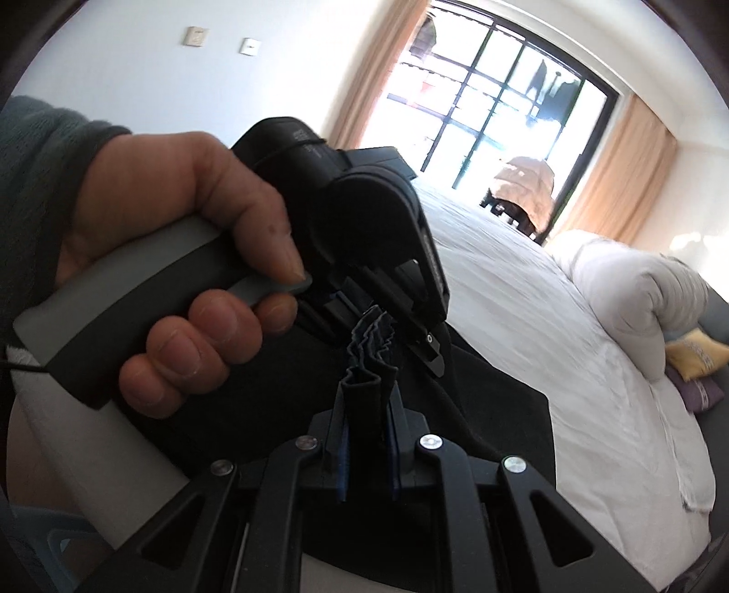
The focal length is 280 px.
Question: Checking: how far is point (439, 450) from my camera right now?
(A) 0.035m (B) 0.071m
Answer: (B) 0.071m

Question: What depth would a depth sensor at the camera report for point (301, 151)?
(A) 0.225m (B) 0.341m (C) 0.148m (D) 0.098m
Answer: (D) 0.098m

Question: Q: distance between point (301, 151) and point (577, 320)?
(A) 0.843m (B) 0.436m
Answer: (A) 0.843m

